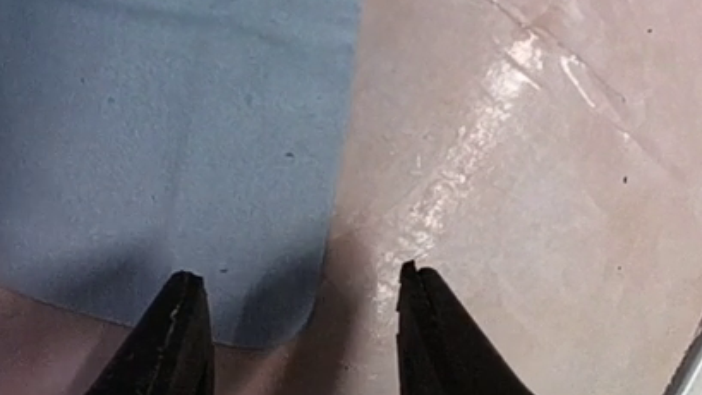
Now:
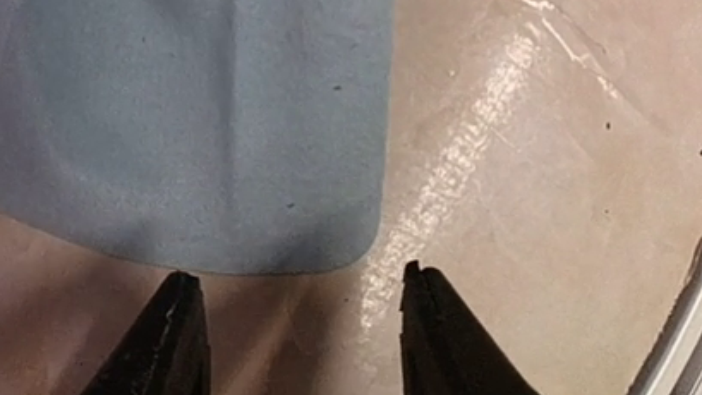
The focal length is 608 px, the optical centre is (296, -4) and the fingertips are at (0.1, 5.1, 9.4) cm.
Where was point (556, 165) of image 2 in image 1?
[570, 224]
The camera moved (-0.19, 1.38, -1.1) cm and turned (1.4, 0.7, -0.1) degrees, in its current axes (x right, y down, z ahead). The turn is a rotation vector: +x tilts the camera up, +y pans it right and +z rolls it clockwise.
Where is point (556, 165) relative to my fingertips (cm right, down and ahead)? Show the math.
In image 1: (570, 224)
Lens distortion: too large to triangulate
Depth ~ 12.9 cm
Right of the camera ~ 6.1 cm
Down from the camera ~ 3.9 cm
From the fingertips = (right, down, depth) - fingertips = (6.1, 3.9, 12.9) - (0.1, 5.1, 9.4) = (6.0, -1.2, 3.5) cm
Between the fingers? no
